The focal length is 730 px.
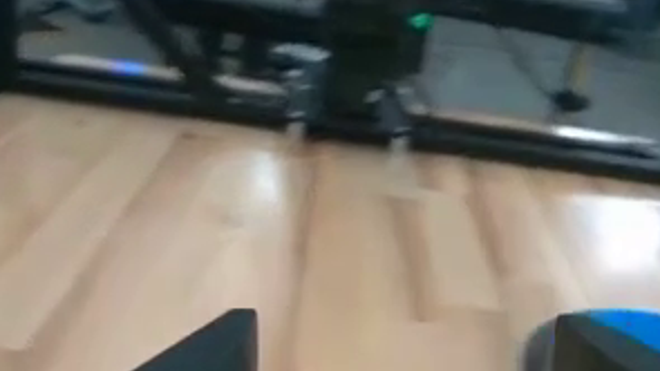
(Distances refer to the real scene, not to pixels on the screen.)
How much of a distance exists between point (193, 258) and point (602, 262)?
1.056 feet

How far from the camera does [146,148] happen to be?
655 millimetres

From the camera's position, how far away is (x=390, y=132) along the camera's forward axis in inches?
29.05

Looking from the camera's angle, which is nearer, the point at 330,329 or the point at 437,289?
the point at 330,329

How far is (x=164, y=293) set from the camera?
446mm

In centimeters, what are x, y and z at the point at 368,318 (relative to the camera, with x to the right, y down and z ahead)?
(2.4, 8.4, 45.2)

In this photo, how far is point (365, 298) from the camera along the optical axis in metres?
0.473

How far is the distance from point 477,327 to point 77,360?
0.242m

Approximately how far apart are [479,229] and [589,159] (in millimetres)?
236

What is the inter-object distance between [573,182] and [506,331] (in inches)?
12.65

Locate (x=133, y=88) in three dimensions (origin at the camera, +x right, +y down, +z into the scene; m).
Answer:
(-0.201, -0.099, 0.754)

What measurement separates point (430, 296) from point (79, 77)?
1.522 feet

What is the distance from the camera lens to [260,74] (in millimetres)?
837

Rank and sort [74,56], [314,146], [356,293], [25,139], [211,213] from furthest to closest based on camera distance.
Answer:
1. [74,56]
2. [314,146]
3. [25,139]
4. [211,213]
5. [356,293]

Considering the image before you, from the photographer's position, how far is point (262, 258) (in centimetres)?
50.4

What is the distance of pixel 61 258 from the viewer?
46.8 cm

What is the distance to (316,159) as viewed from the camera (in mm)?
691

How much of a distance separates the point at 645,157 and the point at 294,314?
524 millimetres

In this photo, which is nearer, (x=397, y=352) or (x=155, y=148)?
(x=397, y=352)

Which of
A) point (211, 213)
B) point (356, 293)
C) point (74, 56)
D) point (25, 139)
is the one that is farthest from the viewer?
point (74, 56)

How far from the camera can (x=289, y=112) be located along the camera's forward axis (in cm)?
73.8

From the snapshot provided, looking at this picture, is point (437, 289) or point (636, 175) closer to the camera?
point (437, 289)

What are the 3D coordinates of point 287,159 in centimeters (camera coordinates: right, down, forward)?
(-3.9, -2.3, 68.0)
